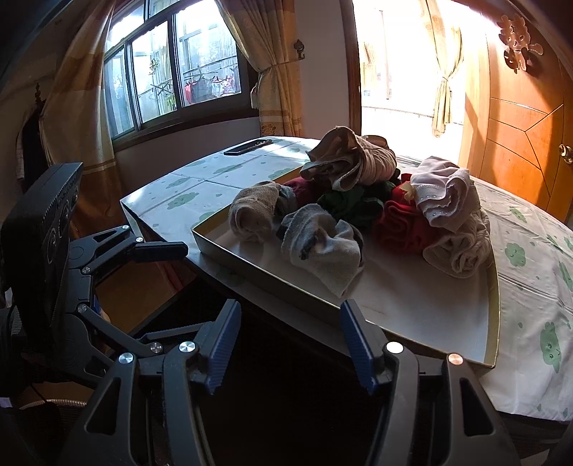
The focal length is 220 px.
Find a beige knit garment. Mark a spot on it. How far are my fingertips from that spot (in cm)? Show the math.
Where the fingertips would meet: at (290, 306), depth ≈ 12.9 cm
Beige knit garment: at (251, 211), depth ≈ 22.6 cm
Forward = object depth − fingertip depth = 22.6 − 12.9 = 9.7 cm
Right of the fingertips ≈ -4.0 cm
Down from the fingertips ≈ -7.3 cm
Distance = √(forward² + right² + down²) = √(9.7² + (-4.0)² + (-7.3)²) = 12.8 cm
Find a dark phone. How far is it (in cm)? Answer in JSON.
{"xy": [245, 148], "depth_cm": 60.9}
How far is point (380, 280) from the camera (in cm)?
18.6
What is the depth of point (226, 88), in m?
1.148
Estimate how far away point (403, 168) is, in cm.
41.9
